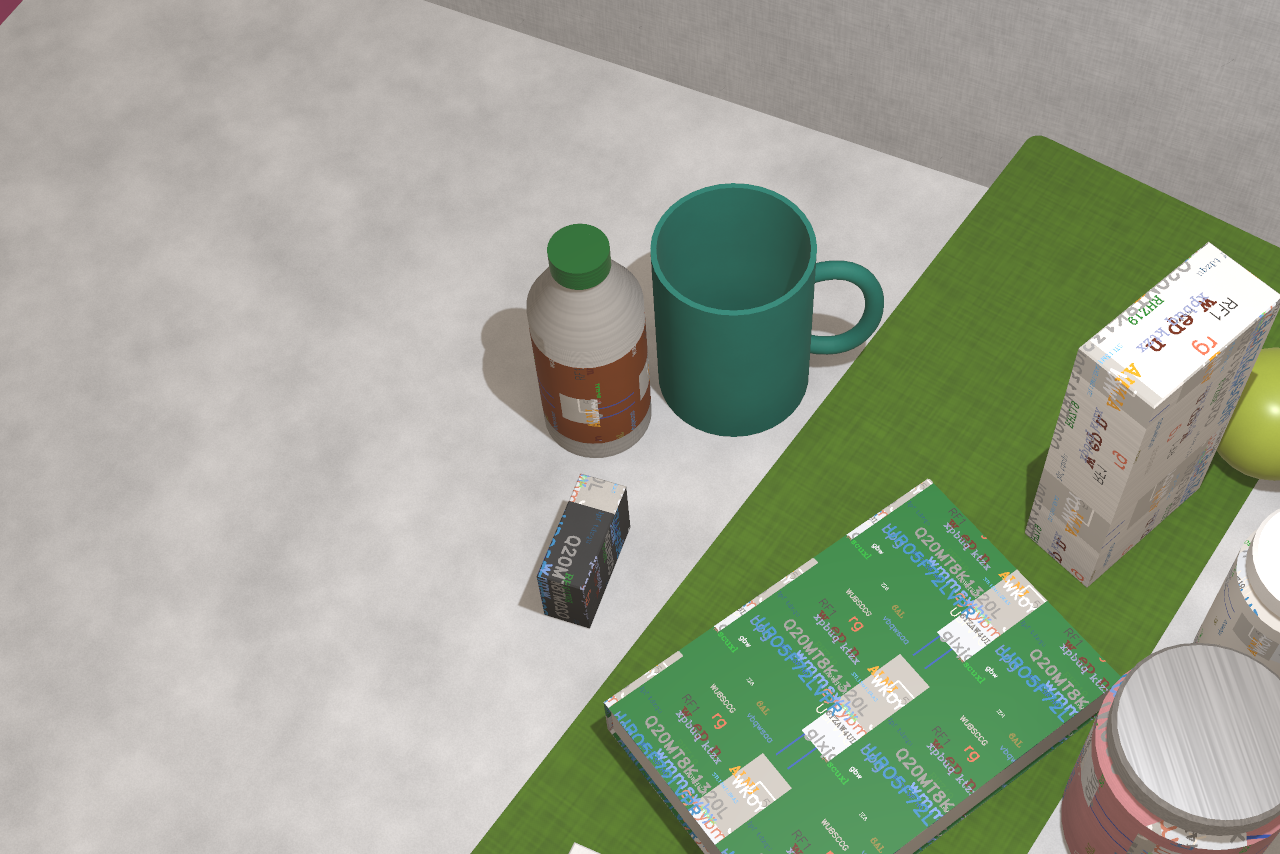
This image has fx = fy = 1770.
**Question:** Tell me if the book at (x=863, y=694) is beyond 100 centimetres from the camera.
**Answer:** no

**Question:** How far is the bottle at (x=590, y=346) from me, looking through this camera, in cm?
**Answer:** 86.1 centimetres

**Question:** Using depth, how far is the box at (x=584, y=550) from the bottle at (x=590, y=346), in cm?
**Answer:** 10.0 centimetres

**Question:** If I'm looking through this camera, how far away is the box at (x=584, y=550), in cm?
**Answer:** 86.8 centimetres

